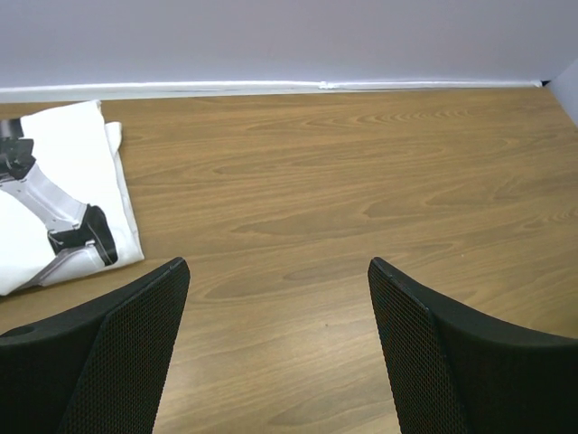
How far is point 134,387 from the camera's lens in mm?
99

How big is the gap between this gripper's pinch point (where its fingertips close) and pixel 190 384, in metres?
0.277

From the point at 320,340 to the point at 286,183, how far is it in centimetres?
21.7

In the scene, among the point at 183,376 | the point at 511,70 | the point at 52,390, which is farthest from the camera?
the point at 511,70

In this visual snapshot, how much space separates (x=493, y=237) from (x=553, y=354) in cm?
56.5

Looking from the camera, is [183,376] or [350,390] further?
[350,390]

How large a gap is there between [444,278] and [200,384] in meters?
0.341

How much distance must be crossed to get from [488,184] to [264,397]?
48.7 cm

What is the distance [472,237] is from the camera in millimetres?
530

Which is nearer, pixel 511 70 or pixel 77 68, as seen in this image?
pixel 77 68

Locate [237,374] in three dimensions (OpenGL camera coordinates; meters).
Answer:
(-0.058, -0.163, -0.375)

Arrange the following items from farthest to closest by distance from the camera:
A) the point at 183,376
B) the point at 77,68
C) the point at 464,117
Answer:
the point at 464,117 > the point at 77,68 > the point at 183,376

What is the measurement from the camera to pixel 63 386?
0.069 metres

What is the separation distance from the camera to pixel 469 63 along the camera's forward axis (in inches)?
26.80

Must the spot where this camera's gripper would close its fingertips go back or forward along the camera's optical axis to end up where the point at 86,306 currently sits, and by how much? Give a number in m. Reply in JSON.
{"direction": "back", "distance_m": 0.055}

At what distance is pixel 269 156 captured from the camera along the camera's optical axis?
1.700 feet

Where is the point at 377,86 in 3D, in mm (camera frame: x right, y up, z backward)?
(160, 249, -650)

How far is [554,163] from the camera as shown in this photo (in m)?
0.653

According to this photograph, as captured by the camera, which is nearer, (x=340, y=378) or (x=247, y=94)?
(x=340, y=378)

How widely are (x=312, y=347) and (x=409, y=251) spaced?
196 millimetres

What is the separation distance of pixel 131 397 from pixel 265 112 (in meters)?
0.509

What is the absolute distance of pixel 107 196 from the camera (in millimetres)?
392

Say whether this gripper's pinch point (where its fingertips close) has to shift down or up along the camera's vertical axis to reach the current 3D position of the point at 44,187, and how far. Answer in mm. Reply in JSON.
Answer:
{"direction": "up", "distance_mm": 56}

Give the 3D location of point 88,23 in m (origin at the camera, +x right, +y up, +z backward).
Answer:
(-0.257, 0.251, -0.445)

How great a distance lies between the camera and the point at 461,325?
7.7cm

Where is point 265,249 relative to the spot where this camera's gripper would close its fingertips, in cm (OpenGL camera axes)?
(-2.7, -1.6, -30.0)

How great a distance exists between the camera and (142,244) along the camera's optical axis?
0.418 metres
